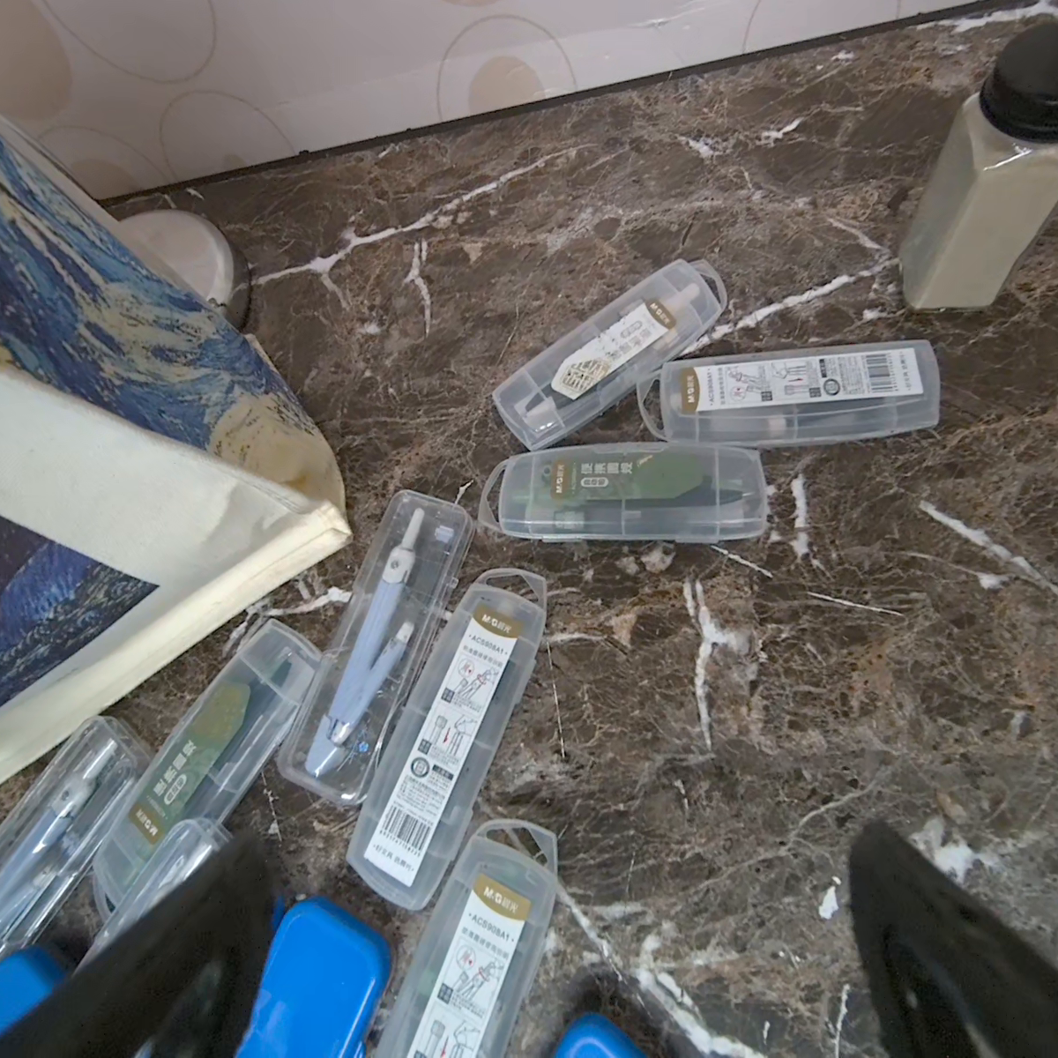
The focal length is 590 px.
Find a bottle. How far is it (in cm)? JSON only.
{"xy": [1015, 152], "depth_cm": 22.8}
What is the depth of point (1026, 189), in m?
0.24
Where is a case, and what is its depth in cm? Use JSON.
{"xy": [662, 314], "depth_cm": 31.2}
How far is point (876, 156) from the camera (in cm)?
34.6
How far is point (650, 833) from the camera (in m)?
0.25
